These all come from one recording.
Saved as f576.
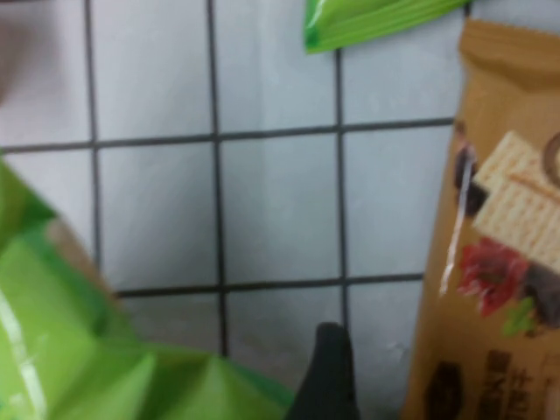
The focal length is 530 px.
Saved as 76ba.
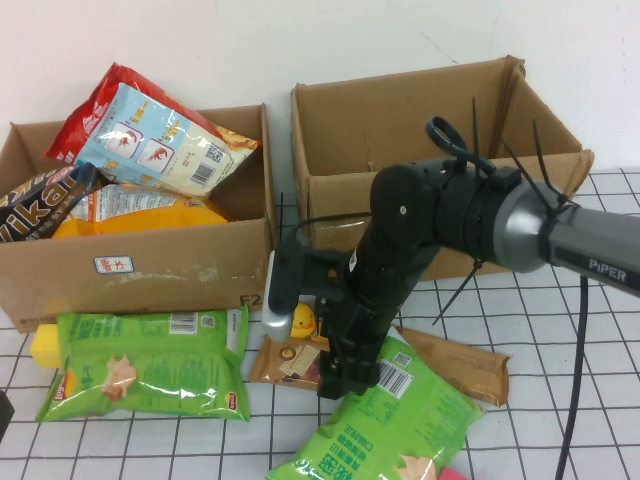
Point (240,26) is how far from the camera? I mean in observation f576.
17.8 cm

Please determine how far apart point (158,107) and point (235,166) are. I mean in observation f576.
3.3 cm

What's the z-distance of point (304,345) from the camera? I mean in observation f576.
18.1 cm

